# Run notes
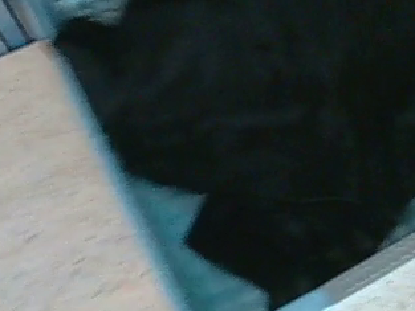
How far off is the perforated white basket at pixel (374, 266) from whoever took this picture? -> About 243 mm
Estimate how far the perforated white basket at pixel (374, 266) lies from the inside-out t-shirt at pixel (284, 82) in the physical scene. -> About 126 mm
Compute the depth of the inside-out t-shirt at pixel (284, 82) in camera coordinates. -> About 317 mm
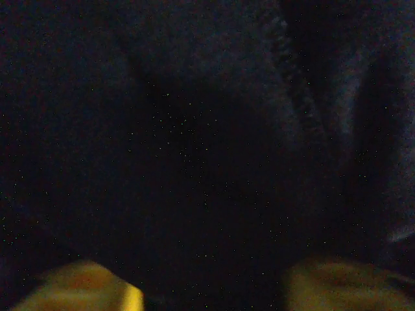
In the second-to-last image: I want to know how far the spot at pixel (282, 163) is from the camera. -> About 316 mm
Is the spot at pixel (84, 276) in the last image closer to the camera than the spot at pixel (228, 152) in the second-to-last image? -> Yes
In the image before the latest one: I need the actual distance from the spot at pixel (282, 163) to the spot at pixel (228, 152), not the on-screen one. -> About 35 mm
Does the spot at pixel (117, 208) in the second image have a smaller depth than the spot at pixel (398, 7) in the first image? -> Yes
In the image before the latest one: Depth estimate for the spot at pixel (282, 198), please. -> About 308 mm
